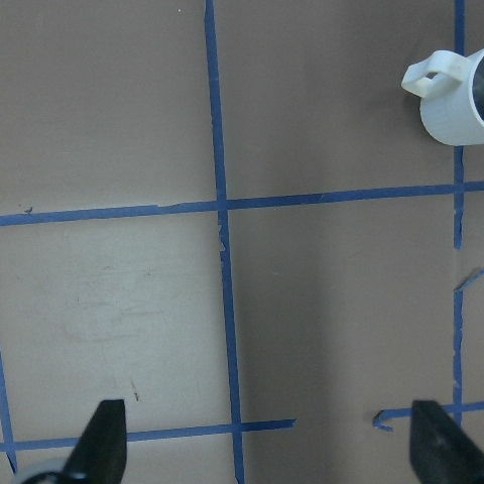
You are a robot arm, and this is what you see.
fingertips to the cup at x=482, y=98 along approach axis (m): 0.319
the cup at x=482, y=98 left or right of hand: right
